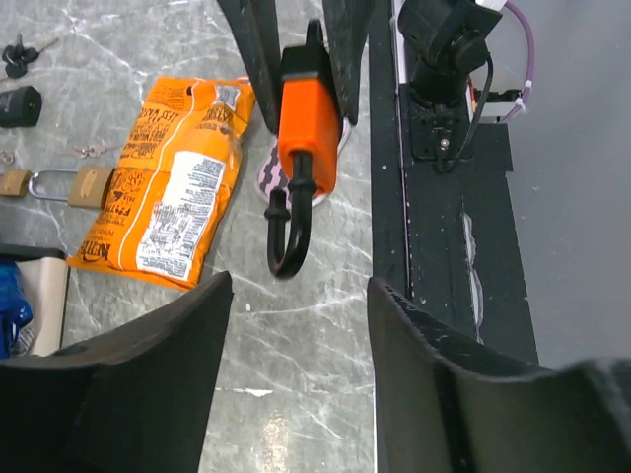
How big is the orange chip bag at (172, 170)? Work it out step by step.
Real size ≈ 25.7 cm
Endpoints: (131, 276), (207, 81)
Size in pixels = √((207 - 131)² + (276 - 81)²) = 209 px
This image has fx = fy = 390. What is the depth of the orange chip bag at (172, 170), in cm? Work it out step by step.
Distance = focal length · real size / size in pixels = 390 · 25.7 / 209 = 48.0 cm
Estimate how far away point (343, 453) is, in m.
0.362
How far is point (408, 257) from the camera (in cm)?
42.2
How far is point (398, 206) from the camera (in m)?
0.448
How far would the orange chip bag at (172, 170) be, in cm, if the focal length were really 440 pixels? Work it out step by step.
Distance = focal length · real size / size in pixels = 440 · 25.7 / 209 = 54.1 cm
